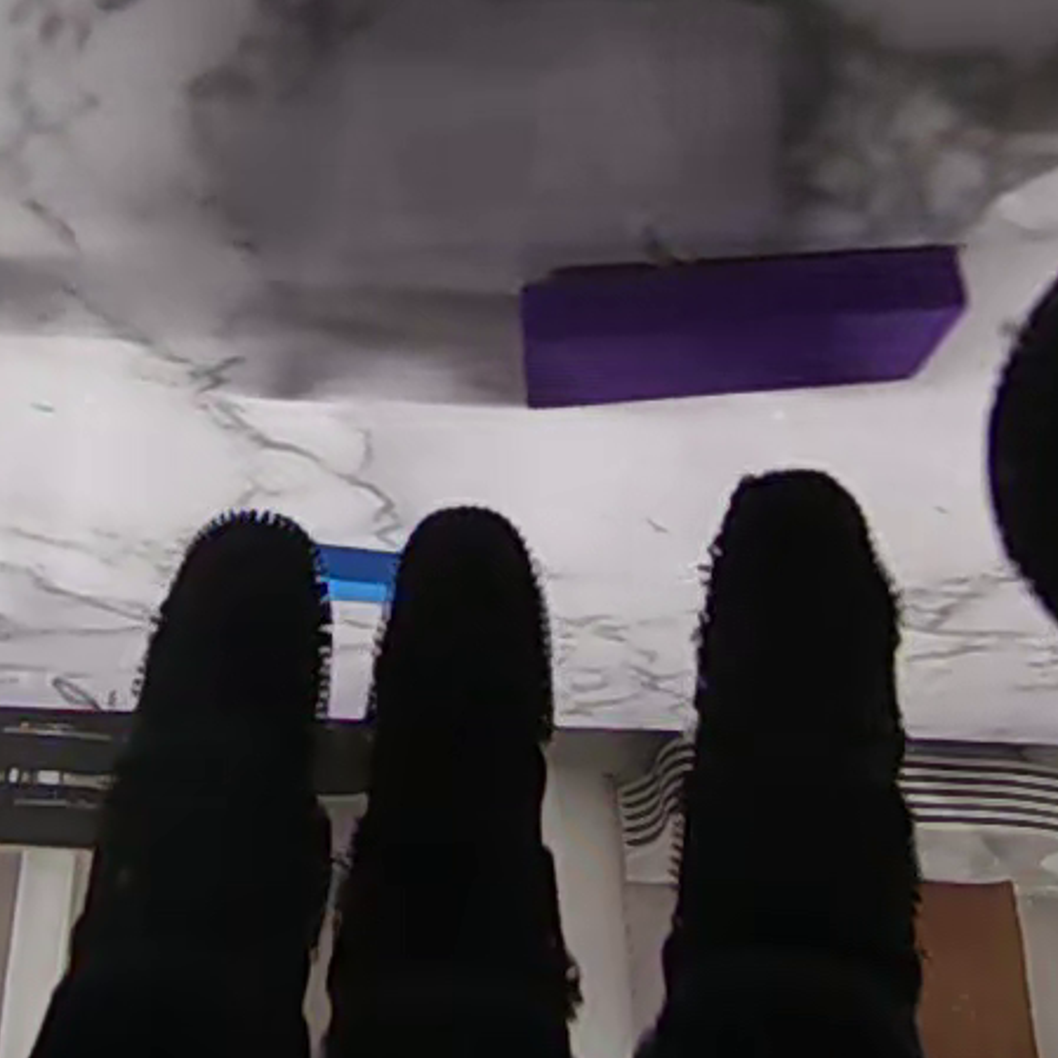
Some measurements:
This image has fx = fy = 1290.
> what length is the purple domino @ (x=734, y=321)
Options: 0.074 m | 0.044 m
0.044 m
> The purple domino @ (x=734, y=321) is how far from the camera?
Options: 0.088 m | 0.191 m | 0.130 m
0.130 m
